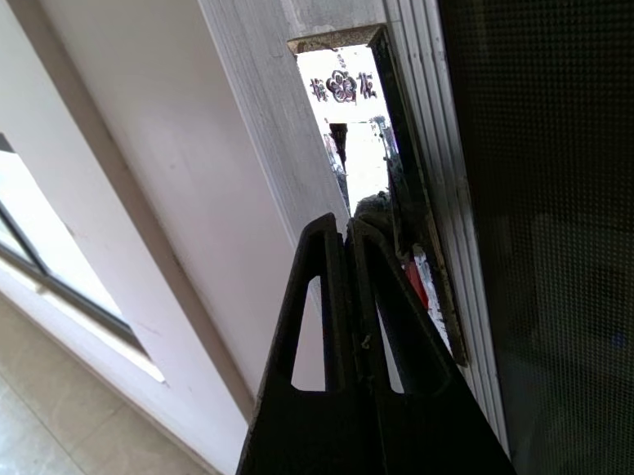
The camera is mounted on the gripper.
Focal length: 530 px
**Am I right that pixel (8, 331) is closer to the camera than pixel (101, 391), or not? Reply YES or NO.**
NO

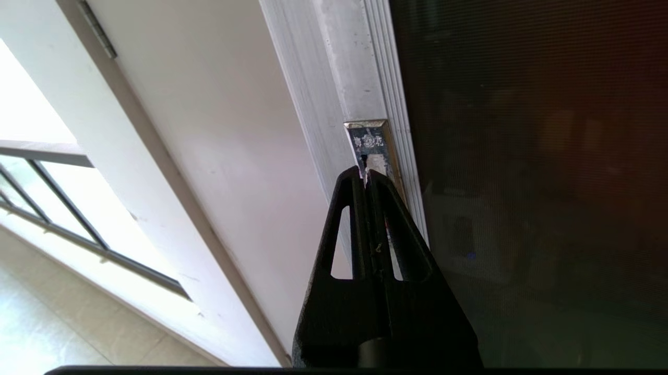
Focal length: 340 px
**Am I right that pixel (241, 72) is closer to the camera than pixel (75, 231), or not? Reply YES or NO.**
YES

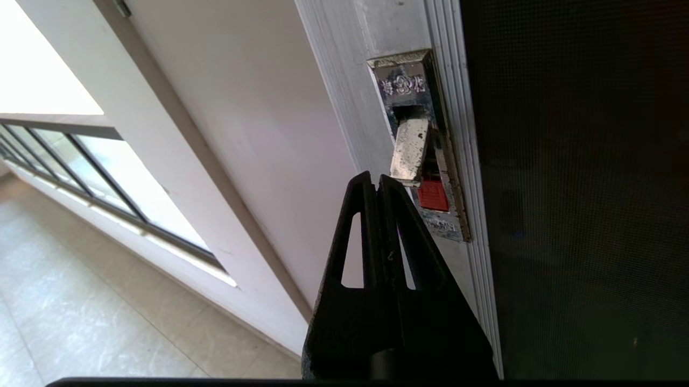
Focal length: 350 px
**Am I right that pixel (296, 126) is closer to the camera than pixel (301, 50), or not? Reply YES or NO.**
NO

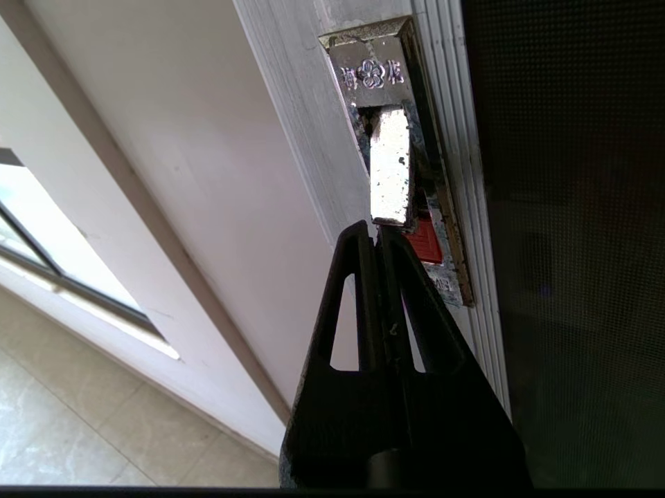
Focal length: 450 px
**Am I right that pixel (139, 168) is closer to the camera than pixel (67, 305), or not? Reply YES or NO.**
YES

